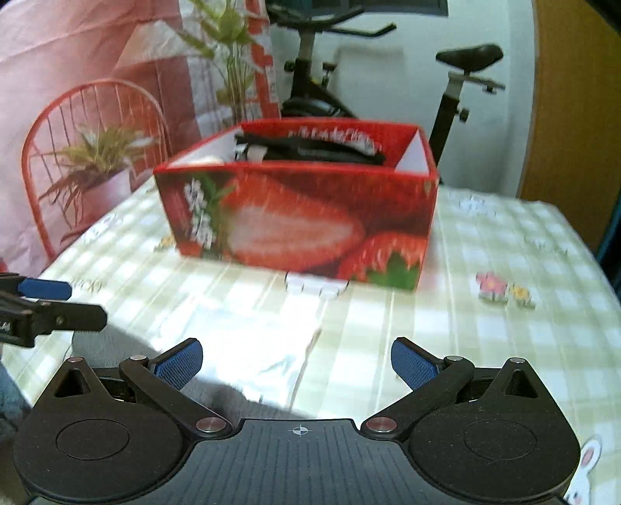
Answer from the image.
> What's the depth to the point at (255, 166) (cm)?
25.3 centimetres from the camera.
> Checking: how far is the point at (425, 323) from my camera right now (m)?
The depth is 0.256 metres.
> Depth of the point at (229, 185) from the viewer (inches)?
The depth is 10.9 inches.
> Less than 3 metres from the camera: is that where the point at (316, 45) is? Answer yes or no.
Yes.
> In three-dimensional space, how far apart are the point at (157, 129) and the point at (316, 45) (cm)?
That's roughly 95.9 centimetres.
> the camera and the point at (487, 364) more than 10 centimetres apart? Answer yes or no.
Yes.
